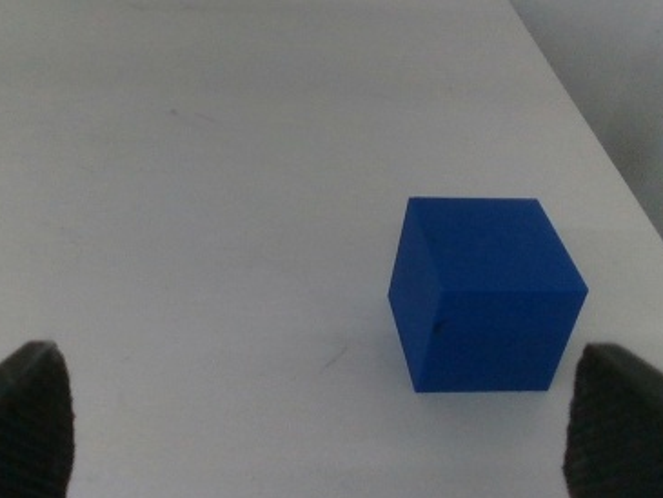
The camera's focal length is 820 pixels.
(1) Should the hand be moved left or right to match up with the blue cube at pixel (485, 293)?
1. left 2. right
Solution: 2
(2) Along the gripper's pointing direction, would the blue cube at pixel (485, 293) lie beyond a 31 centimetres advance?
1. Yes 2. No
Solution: 2
